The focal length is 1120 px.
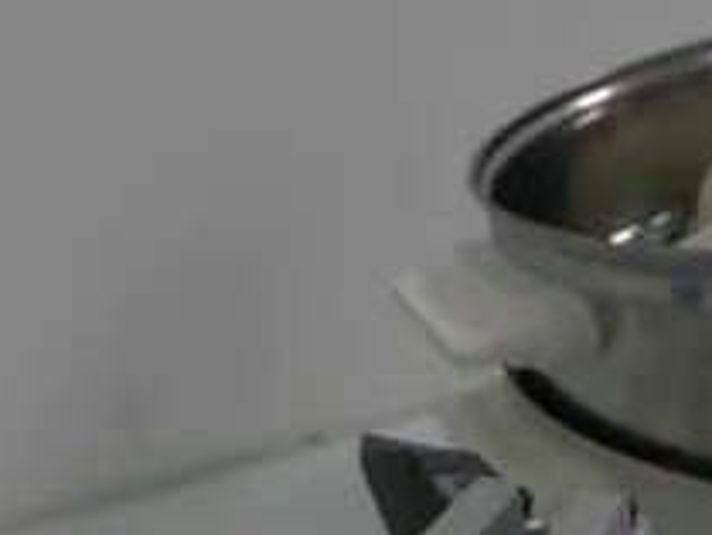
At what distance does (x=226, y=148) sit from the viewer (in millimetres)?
671

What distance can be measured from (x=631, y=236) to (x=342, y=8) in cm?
22.7

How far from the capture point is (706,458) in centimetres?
36.9

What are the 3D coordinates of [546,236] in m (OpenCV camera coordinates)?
(0.057, -0.010, 0.379)

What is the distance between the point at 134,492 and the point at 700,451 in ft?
1.440

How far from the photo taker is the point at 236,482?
2.349 ft

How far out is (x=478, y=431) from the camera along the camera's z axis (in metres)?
0.450

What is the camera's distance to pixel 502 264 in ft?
1.347

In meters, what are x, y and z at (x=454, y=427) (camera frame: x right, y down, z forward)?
(0.036, 0.063, 0.469)

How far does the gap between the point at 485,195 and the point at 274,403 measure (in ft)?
1.123

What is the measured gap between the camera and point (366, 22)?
674 millimetres

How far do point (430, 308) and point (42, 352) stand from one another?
347 mm

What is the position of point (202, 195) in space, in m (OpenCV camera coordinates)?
(-0.093, -0.043, 0.676)

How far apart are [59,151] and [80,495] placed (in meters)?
0.229

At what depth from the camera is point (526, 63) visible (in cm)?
71.1

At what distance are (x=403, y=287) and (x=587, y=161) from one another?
0.462 feet

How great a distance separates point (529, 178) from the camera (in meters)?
0.491

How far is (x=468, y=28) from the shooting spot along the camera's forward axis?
69.4 cm
